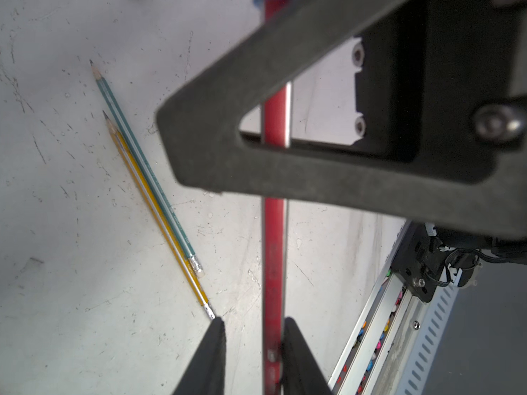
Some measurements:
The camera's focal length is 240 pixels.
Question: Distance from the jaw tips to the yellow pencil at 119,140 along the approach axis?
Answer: 5.1 in.

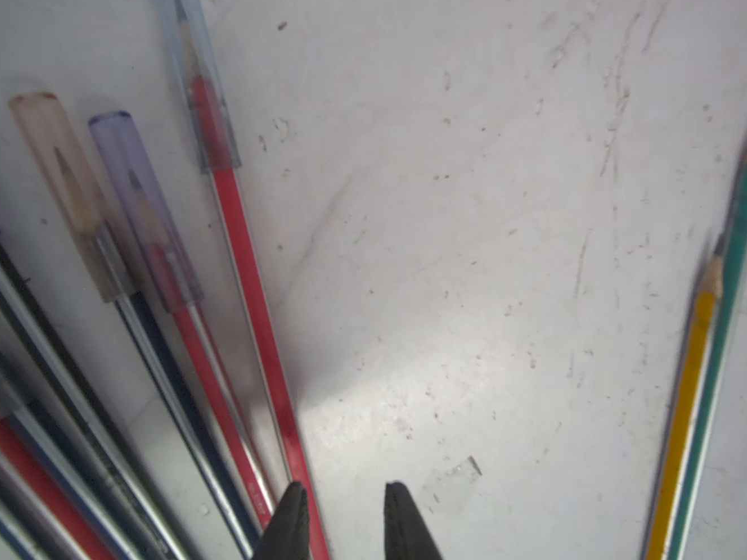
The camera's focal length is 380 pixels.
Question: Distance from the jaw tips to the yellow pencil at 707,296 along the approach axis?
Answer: 2.2 in.

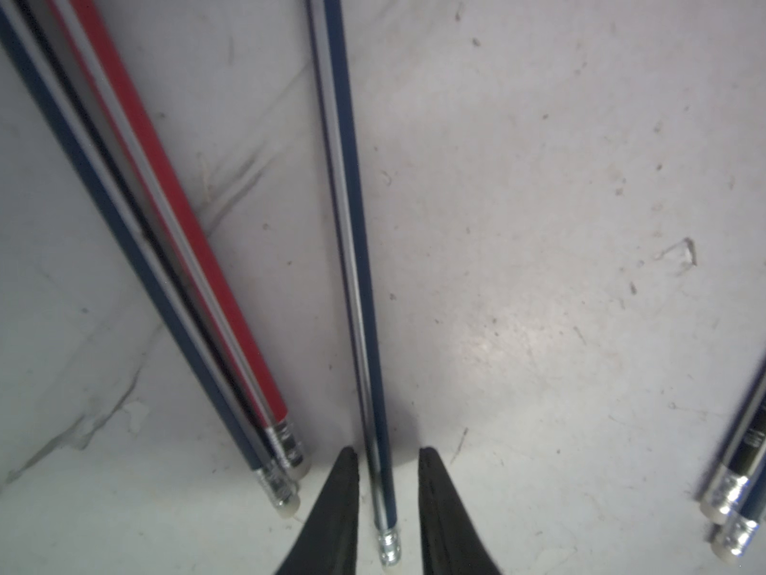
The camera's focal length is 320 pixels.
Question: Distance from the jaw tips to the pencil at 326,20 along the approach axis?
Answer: 0.8 in.

